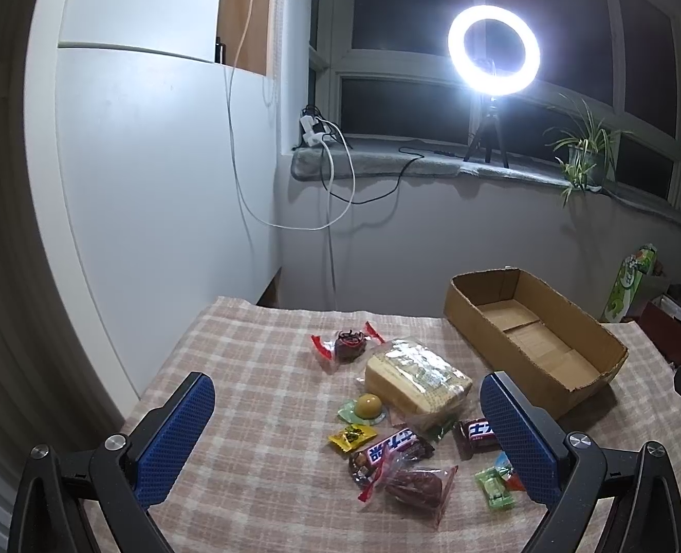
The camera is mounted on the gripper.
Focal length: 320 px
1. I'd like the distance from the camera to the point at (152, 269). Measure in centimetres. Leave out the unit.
34.1
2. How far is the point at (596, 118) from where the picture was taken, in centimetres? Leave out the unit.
111.9
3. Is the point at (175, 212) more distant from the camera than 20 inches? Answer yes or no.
no
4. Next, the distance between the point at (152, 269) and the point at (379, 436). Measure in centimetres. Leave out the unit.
32.2
